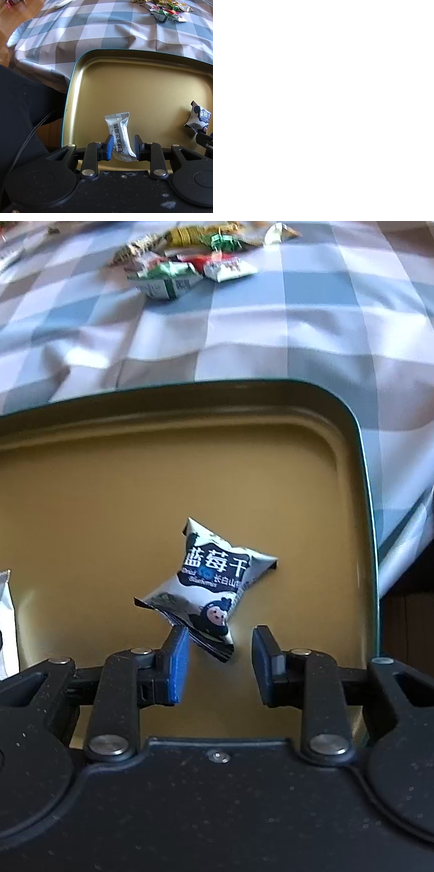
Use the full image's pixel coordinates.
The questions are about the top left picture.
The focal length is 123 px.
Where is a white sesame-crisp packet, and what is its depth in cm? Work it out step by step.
Pixel: (119, 135)
Edge pixels: (116, 113), (125, 161)
Span in the image = √((125 - 116)² + (161 - 113)²) = 49 px
Physical span ≈ 8.0 cm
Distance from the camera = focal length · physical span / span in the image = 123 · 8.0 / 49 = 20.1 cm
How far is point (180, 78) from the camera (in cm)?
22.5
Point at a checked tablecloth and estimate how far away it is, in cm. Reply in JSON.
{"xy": [104, 32], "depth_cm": 26.6}
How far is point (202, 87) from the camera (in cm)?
22.0
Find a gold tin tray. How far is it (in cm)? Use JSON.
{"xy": [154, 85], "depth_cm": 22.4}
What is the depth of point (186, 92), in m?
0.220
